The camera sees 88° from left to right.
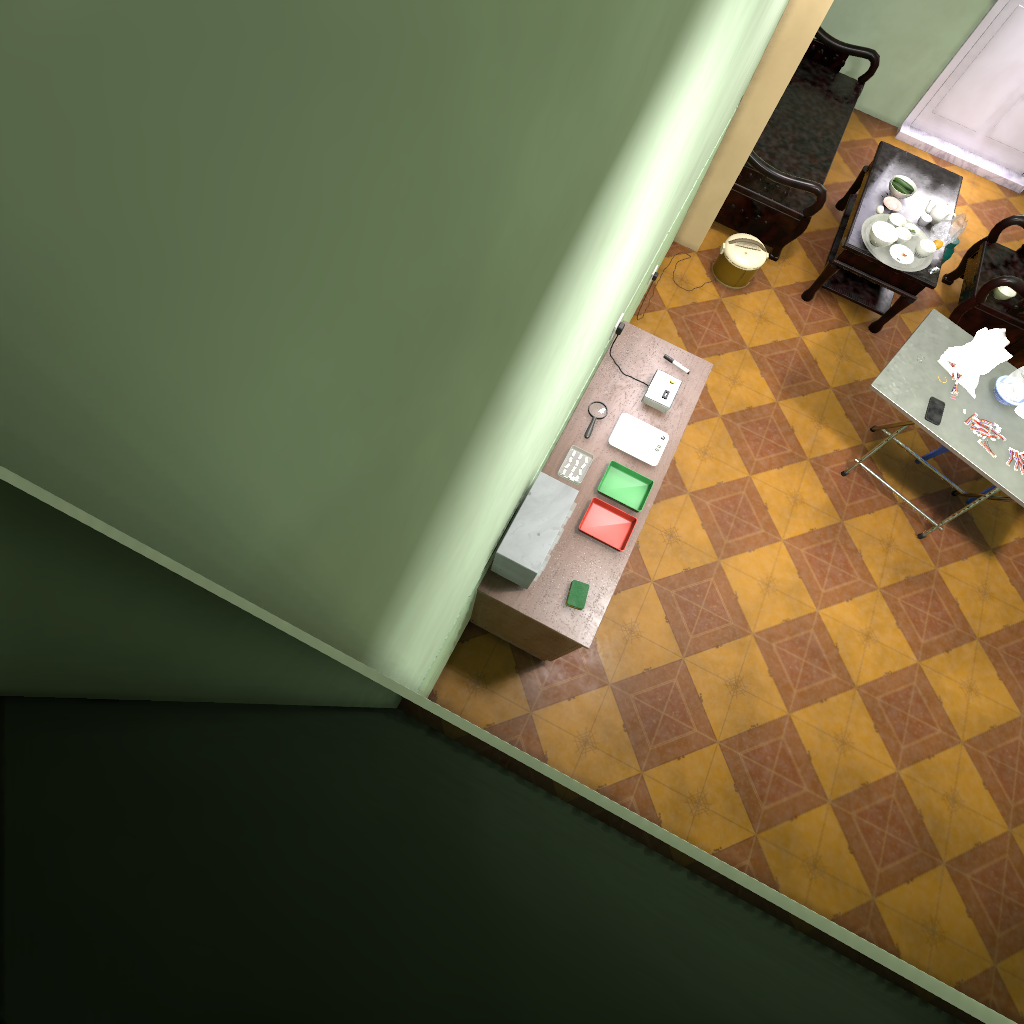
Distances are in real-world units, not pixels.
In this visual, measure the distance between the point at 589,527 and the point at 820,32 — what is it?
4.465 meters

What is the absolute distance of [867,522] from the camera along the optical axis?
3107mm

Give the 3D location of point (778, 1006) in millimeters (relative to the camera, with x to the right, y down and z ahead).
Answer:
(285, 530, 569)

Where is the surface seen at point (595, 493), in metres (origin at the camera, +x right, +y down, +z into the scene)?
(0.328, -0.073, 2.086)

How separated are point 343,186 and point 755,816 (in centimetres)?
301.7

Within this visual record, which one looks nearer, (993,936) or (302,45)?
(302,45)

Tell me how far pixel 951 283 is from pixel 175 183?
5.201 meters

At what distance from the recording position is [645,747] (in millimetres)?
2537

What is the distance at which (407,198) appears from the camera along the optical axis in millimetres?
222

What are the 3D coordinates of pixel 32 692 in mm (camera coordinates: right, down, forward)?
(-272, 102, 301)

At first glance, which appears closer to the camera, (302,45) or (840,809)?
(302,45)

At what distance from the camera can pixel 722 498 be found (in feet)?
10.019

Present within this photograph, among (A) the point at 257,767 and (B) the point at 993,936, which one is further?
(B) the point at 993,936

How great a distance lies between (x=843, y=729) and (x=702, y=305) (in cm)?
265.0

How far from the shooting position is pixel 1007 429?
98.44 inches

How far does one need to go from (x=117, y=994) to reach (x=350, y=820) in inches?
10.95

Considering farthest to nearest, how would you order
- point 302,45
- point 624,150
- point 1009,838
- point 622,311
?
point 1009,838
point 622,311
point 624,150
point 302,45

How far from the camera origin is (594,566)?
1.981 meters

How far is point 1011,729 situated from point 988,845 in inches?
23.76

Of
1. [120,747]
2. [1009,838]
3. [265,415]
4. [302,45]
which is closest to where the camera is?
[302,45]

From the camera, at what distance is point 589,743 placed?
2515mm

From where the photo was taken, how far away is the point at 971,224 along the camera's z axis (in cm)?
414.8

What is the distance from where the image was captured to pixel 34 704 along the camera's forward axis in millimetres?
294
